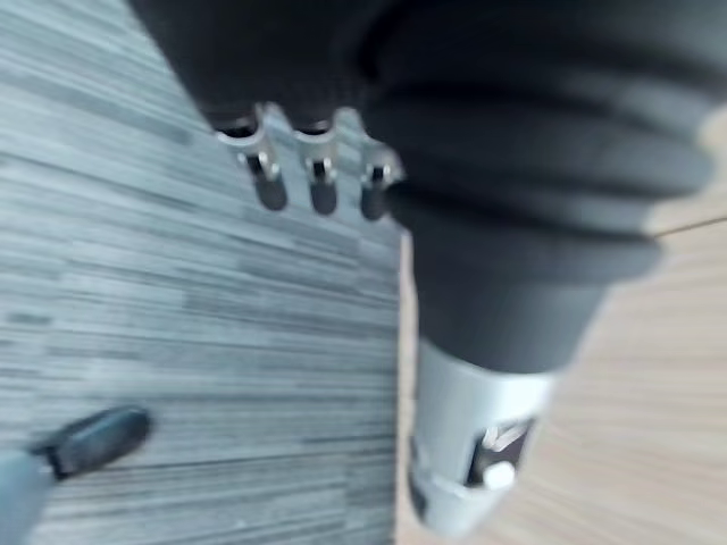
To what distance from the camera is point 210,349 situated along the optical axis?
1.818ft

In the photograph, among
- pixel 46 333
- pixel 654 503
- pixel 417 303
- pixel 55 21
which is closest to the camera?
pixel 417 303

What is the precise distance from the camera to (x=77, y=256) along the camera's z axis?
48.4 cm

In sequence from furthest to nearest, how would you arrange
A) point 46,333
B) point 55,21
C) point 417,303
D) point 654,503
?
point 55,21 → point 46,333 → point 654,503 → point 417,303

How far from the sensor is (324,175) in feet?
0.469

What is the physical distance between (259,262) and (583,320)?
2.029ft

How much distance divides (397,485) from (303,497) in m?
0.201

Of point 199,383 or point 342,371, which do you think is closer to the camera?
point 199,383

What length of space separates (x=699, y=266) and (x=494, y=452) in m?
0.424

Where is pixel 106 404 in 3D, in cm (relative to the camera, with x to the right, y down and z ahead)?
(-36.7, 17.2, 47.2)

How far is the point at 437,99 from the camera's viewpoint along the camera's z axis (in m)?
0.043

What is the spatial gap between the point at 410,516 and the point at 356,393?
25.5 centimetres

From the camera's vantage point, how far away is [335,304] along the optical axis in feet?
2.267

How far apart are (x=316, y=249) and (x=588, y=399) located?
0.510m

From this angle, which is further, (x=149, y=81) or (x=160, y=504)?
(x=149, y=81)

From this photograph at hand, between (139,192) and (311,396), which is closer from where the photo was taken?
(139,192)

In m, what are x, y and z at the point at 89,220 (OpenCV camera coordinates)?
(-0.411, -0.086, 0.499)

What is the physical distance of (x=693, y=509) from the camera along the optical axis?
12.57 inches

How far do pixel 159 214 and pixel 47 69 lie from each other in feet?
0.837

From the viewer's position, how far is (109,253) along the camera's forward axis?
0.504 m

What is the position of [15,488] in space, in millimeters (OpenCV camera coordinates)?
(-399, 234, 371)

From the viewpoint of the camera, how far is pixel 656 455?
35.2 centimetres

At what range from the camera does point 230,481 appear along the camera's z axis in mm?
536
